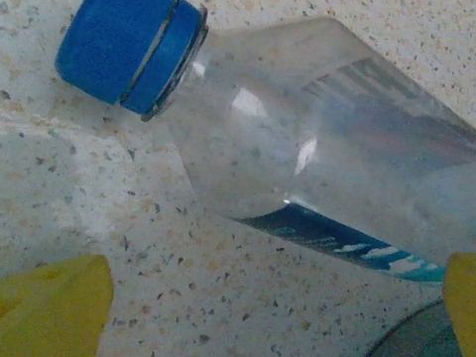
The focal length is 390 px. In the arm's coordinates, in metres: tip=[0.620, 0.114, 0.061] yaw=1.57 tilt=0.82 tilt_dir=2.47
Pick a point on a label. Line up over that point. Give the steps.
Label: at (295, 223)
Where the gripper would land: (209, 251)
Error right in the image ~ 0.001 m
Error up in the image ~ 0.012 m
Image right, in the arm's axes = (cos(yaw), sin(yaw)) = (cos(1.57), sin(1.57)) = (0.001, 1.000)
Image up, in the arm's axes = (-sin(yaw), cos(yaw)) = (-1.000, 0.001)
Move = error right * image right + error up * image up = 0.001 * (0.001, 1.000) + 0.012 * (-1.000, 0.001) = (-0.012, 0.001) m
Target = tip + move = (0.620, 0.114) + (-0.012, 0.001) = (0.608, 0.115) m
Distance to move = sqrt((-0.012)**2 + 0.001**2) = 0.012 m
Already lined up (within 0.02 m)? 0.012 < 0.02, so yes
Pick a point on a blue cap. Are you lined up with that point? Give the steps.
Blue cap: at (132, 35)
Where the gripper would land: (209, 251)
Error right in the image ~ -0.037 m
Error up in the image ~ 0.051 m
Image right, in the arm's axes = (cos(yaw), sin(yaw)) = (cos(1.57), sin(1.57)) = (0.001, 1.000)
Image up, in the arm's axes = (-sin(yaw), cos(yaw)) = (-1.000, 0.001)
Move = error right * image right + error up * image up = -0.037 * (0.001, 1.000) + 0.051 * (-1.000, 0.001) = (-0.051, -0.037) m
Target = tip + move = (0.620, 0.114) + (-0.051, -0.037) = (0.569, 0.077) m
Distance to move = sqrt((-0.051)**2 + (-0.037)**2) = 0.063 m
Lined up (within 0.02 m)? 0.063 >= 0.02, so no
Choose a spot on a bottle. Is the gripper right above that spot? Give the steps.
Bottle: at (305, 139)
Where the gripper would land: (209, 251)
Error right in the image ~ -0.001 m
Error up in the image ~ 0.031 m
Image right, in the arm's axes = (cos(yaw), sin(yaw)) = (cos(1.57), sin(1.57)) = (0.001, 1.000)
Image up, in the arm's axes = (-sin(yaw), cos(yaw)) = (-1.000, 0.001)
Move = error right * image right + error up * image up = -0.001 * (0.001, 1.000) + 0.031 * (-1.000, 0.001) = (-0.031, -0.001) m
Target = tip + move = (0.620, 0.114) + (-0.031, -0.001) = (0.589, 0.113) m
Distance to move = sqrt((-0.031)**2 + (-0.001)**2) = 0.031 m
Lined up (within 0.02 m)? 0.031 >= 0.02, so no
